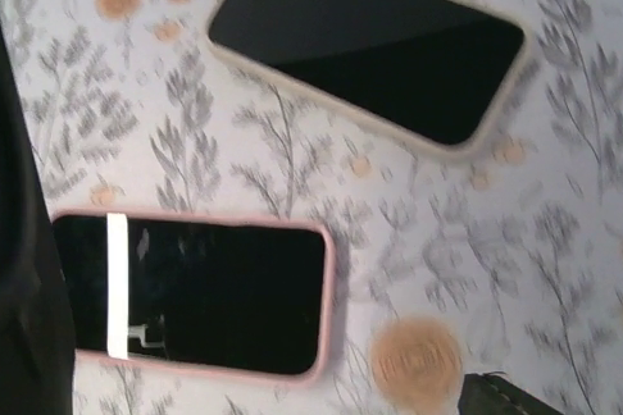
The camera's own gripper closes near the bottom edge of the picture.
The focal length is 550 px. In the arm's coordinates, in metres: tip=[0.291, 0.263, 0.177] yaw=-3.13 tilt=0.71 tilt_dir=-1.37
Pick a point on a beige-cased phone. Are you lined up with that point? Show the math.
Beige-cased phone: pixel (367, 40)
Going straight down, the gripper lands at: (311, 380)
Error right in the picture ≈ 0.033 m
Error up in the picture ≈ 0.161 m
Picture right, in the arm's axes = (cos(yaw), sin(yaw)) = (cos(-3.13), sin(-3.13)) = (-1.000, -0.012)
Picture up, in the arm's axes = (-sin(yaw), cos(yaw)) = (0.012, -1.000)
Move = error right · picture right + error up · picture up = 0.033 · (-1.000, -0.012) + 0.161 · (0.012, -1.000) = (-0.031, -0.161) m
Goal = tip + move = (0.291, 0.263) + (-0.031, -0.161) = (0.260, 0.102) m
Distance to move = √((-0.031)² + (-0.161)²) = 0.164 m
Lined up (within 0.02 m)? 0.164 ≥ 0.02, so no
